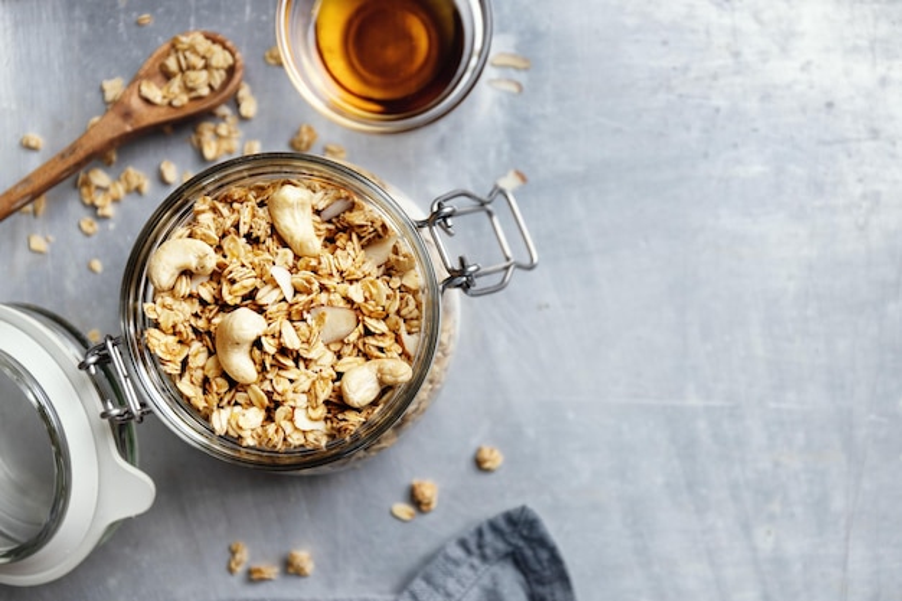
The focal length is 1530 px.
Q: Tell me the distance from the viewpoint to the whole cashew near x=239, y=343. Answer in inches. No need to be exact.
A: 19 in or so.
Q: quick check: the cashew nut near x=294, y=219 or the spot at x=682, y=206 closer to cam?
A: The cashew nut near x=294, y=219, I think.
Q: How far from the camera would you say the jar rim near x=143, y=294 is (inches)? No need to be exact.
A: The camera is 20 in from the jar rim near x=143, y=294.
Q: Where along the depth axis is the wire clasp hinge near x=469, y=268, counting from the camera (inches)? No need to be exact.
A: The depth is 20 in.
Q: I'm wondering how far the jar rim near x=143, y=294 is from the whole cashew near x=239, y=343. Answer in inches. No need to be exact.
A: Around 2 in, point to point.
